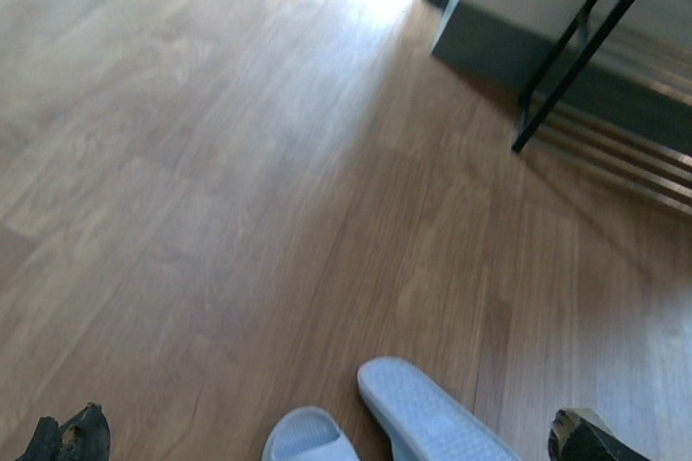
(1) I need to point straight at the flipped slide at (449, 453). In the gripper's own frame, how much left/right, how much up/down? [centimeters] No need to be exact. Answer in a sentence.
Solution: The gripper should go 15 cm to the right and 30 cm down.
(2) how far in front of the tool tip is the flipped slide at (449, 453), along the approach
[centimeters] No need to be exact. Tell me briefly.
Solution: Around 29 cm to go.
